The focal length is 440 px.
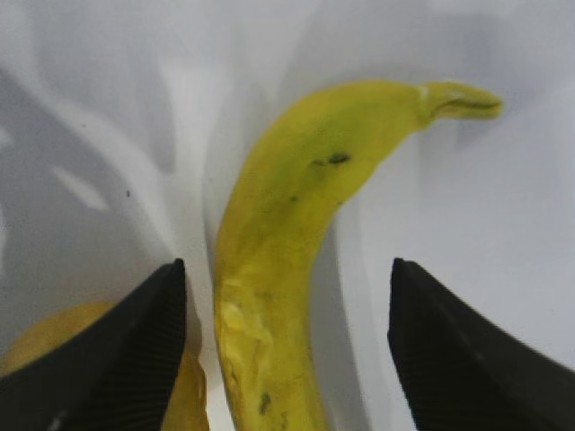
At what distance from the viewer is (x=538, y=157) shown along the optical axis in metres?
0.183

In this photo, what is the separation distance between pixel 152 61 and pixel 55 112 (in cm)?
4.5

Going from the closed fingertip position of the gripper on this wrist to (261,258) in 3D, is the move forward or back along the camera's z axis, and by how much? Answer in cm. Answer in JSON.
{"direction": "forward", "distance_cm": 3.6}

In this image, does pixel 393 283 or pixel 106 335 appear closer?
pixel 106 335

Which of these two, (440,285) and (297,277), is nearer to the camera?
(440,285)

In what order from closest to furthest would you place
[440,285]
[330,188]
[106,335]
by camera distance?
1. [106,335]
2. [440,285]
3. [330,188]

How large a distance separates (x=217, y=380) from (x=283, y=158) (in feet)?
0.373

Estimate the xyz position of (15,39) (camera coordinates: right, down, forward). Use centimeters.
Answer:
(-10.8, -6.3, 17.4)

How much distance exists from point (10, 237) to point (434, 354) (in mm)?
179

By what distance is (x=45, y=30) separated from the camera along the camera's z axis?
0.174 m

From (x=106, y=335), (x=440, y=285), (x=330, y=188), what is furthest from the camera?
(x=330, y=188)

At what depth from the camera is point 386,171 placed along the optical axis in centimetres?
18.5

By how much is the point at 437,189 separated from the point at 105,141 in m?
0.139

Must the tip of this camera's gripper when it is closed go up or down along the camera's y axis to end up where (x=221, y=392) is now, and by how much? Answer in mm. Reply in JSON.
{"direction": "down", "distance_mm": 64}

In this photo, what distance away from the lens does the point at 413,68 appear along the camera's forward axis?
17.6cm

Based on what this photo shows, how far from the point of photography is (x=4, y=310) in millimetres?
196

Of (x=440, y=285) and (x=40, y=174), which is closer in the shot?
(x=440, y=285)

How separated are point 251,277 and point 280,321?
2.1cm

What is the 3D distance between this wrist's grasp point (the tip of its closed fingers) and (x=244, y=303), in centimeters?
4.0

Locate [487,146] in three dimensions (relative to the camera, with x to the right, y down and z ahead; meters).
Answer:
(0.081, -0.021, 0.182)

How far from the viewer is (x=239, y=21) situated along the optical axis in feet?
0.567

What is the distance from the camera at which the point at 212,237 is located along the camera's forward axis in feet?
0.625

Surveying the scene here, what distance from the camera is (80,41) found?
6.87 inches

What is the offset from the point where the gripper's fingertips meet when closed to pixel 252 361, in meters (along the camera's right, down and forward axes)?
(-0.012, 0.033, 0.037)

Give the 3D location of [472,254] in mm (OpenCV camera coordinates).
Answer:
(79, 24, 192)

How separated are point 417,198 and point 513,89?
5.7 cm

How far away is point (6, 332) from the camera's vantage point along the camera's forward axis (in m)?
0.199
